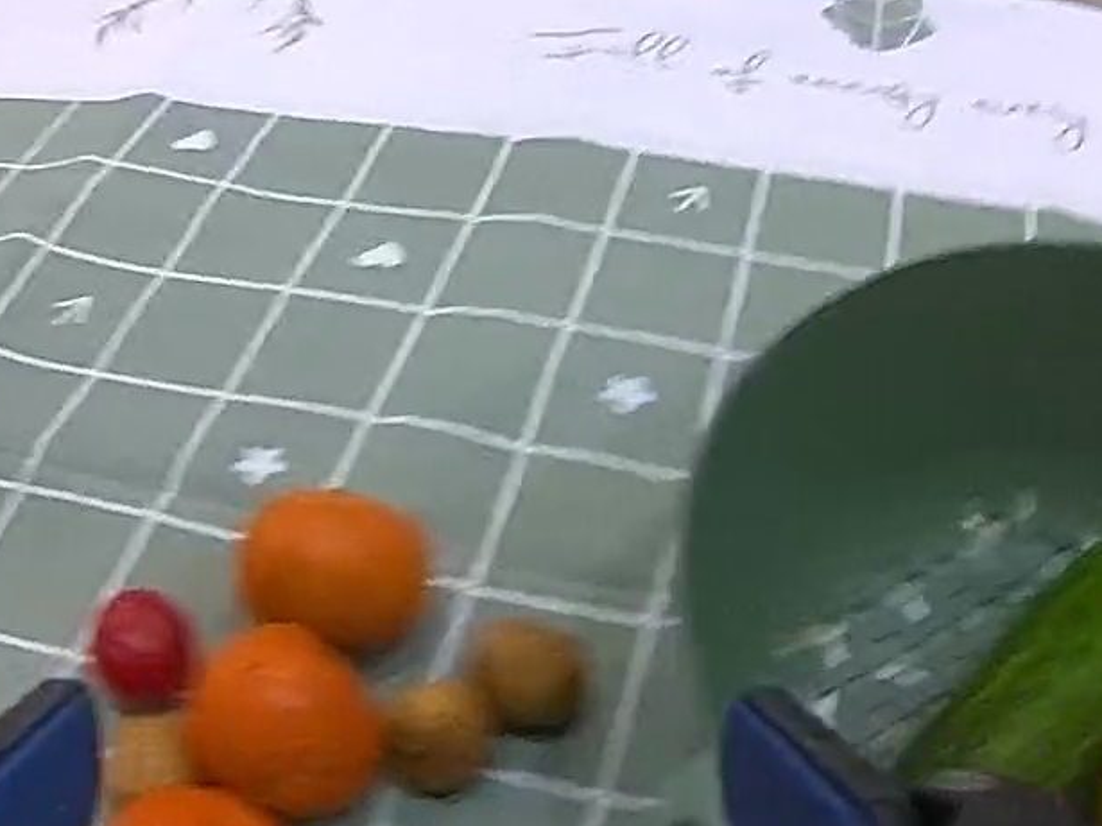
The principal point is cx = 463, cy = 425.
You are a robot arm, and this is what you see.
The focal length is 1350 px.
Determine the vector, in cm, from the camera's origin to the oranges, with components along x right, y down, z forward.
[-2.9, 7.2, 28.0]
